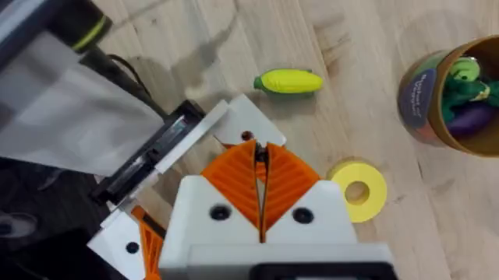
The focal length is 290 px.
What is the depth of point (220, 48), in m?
0.386
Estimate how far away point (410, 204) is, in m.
0.432
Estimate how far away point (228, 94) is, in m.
0.395
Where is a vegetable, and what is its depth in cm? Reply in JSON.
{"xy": [288, 82], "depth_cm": 36.6}
